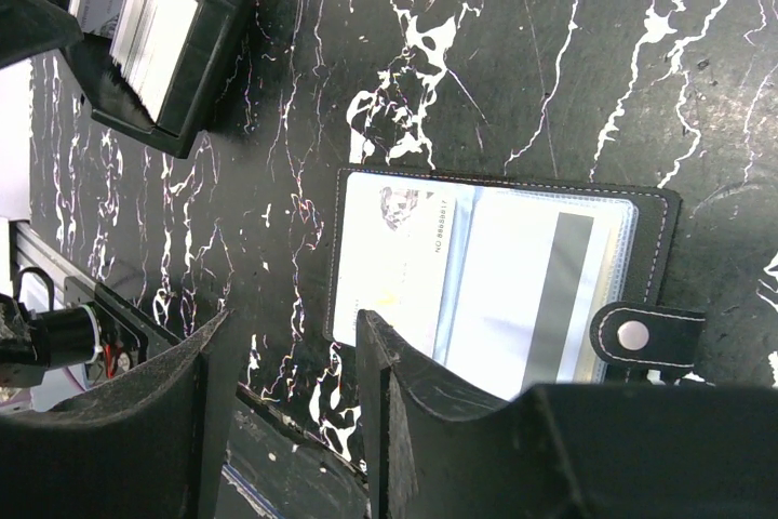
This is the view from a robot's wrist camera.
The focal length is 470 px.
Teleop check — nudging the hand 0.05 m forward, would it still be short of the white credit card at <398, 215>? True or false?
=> true
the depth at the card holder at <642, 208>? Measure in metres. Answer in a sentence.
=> The distance from the camera to the card holder is 0.17 m.
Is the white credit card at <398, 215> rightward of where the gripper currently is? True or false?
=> true
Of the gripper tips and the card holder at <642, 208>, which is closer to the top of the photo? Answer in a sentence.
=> The card holder at <642, 208> is nearer the top of the photo than the gripper tips.
